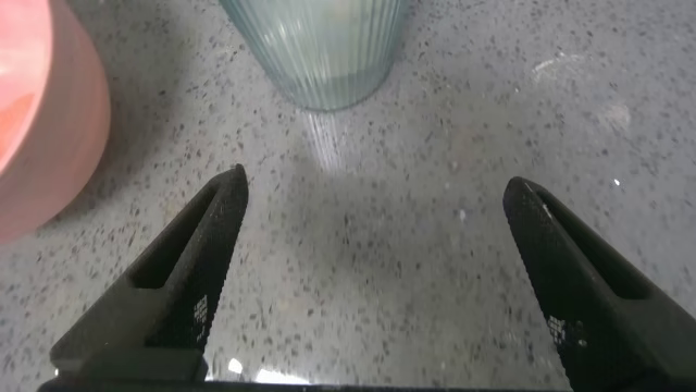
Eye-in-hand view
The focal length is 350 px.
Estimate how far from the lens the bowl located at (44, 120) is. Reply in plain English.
It's roughly 12.2 centimeters from the lens.
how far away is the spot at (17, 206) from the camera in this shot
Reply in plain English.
13.1 centimeters or so.
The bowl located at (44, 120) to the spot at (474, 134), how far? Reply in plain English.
I'd say 18.6 centimeters.
